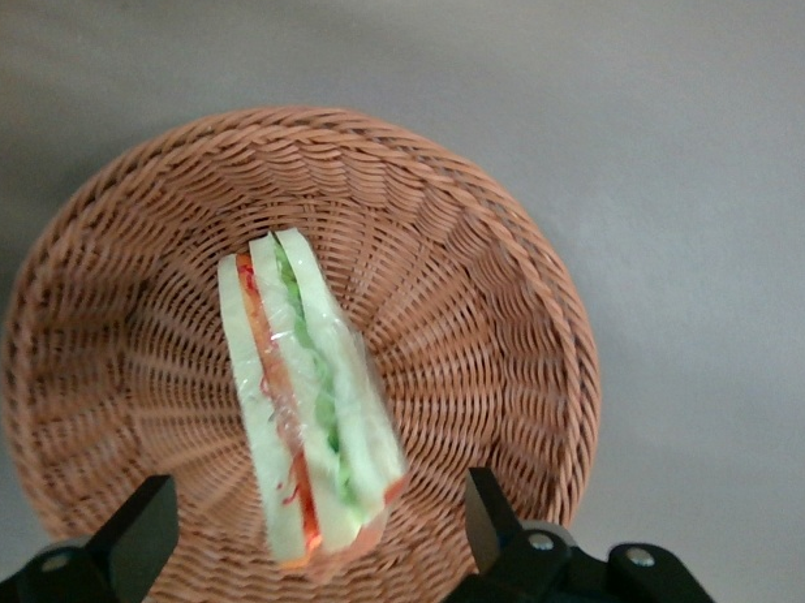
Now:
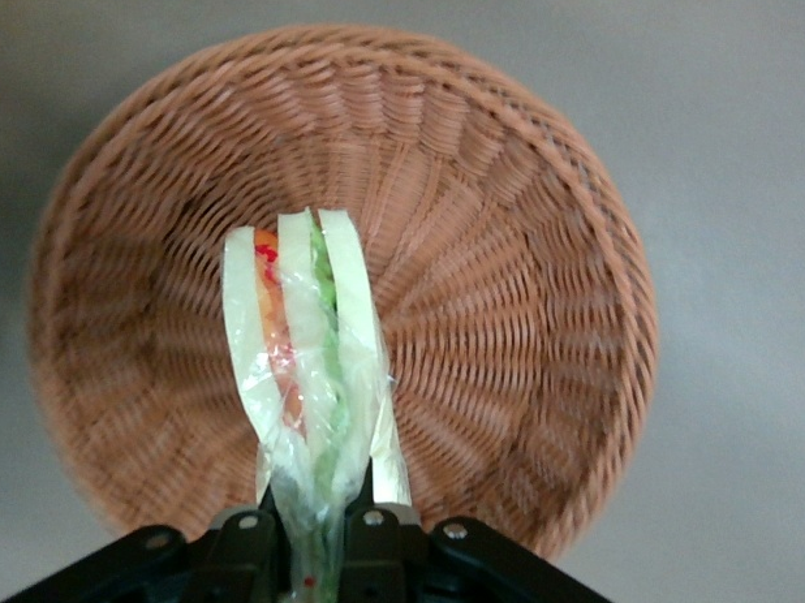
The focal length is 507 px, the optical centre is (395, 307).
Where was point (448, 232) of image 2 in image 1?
[391, 274]
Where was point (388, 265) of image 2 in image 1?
hidden
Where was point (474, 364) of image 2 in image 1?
[435, 394]
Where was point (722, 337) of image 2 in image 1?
[670, 334]
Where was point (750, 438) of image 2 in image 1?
[714, 425]
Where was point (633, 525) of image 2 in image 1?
[616, 523]
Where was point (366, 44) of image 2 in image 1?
[278, 121]
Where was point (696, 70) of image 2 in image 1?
[602, 90]
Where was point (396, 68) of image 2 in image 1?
[310, 138]
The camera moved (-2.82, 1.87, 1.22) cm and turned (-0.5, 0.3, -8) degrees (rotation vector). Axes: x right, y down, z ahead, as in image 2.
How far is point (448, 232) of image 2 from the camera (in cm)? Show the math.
Same point in image 1: (391, 274)
Lens distortion: small
Without the rotation = (391, 274) rotated by (0.5, -0.3, 8) degrees = (393, 269)
Disparity in x = 393 − 448 = -55 px
Pixels from centre = 393 − 395 = -2 px
Depth = (focal length × move right − pixels from centre × move ahead) / disparity = (507 × (-2.82) − (-2) × 1.22) / (-55) = (-1429.74 − (-2.44)) / (-55) = -1427.3 / (-55) = 26.0 cm
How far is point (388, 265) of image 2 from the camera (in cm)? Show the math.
Same point in image 1: hidden, so can't triangulate
Depth by eye ≈ 26.5 cm
